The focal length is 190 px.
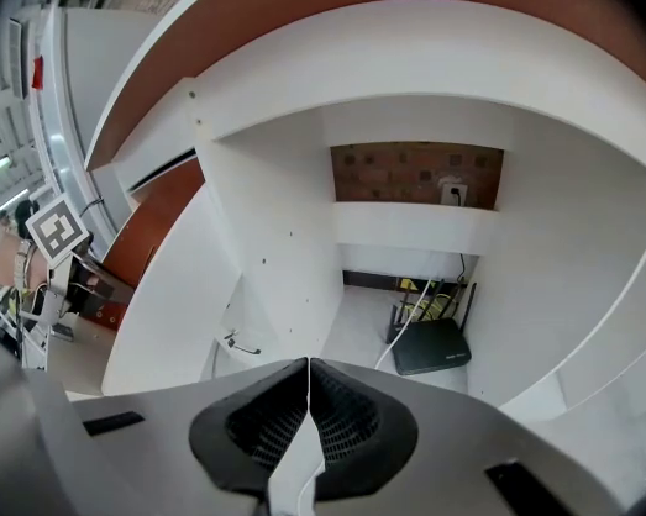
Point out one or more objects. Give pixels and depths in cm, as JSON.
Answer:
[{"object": "black router", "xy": [430, 345], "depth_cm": 54.4}]

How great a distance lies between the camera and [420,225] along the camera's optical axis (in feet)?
1.805

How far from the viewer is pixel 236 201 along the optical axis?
0.228 meters

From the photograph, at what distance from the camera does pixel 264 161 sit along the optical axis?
27.2 centimetres

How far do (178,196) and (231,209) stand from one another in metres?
0.140

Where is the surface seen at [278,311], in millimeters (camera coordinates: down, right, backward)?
(104, -86, -345)

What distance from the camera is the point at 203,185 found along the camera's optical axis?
0.196 meters

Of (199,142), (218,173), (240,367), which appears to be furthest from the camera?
(240,367)

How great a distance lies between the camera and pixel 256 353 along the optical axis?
455 mm

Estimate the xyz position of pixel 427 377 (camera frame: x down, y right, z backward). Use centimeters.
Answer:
(36.6, 33.5, -48.0)

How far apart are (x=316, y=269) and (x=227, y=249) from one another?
1.019 feet

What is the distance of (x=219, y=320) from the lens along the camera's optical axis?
0.719 ft

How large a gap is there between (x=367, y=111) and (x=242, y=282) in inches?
19.84

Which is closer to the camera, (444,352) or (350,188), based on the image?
(444,352)

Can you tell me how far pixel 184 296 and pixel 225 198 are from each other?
0.127 m

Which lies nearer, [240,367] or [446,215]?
[446,215]

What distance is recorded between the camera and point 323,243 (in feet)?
1.815

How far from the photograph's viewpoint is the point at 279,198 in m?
0.323
